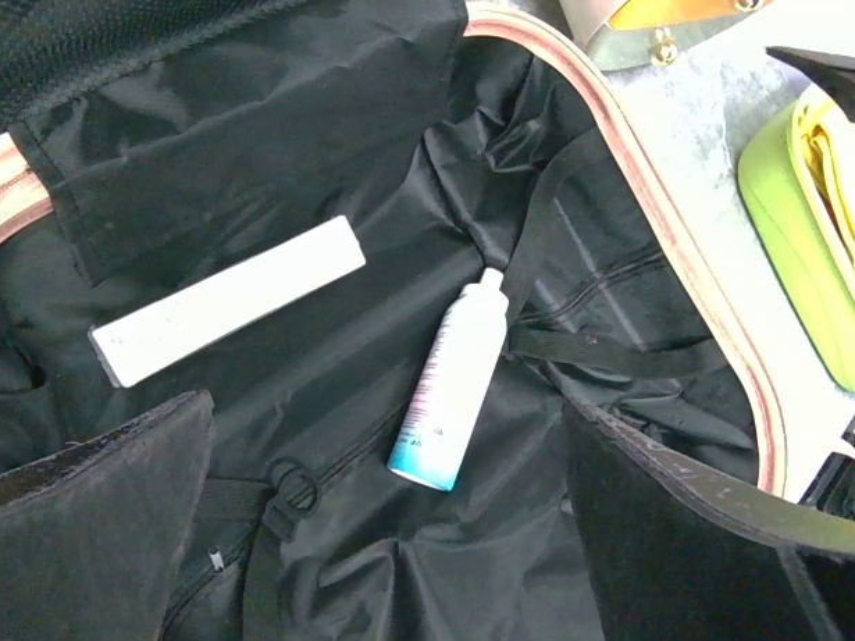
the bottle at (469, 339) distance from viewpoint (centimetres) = 40.5
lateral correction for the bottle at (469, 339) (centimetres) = 4.5 right
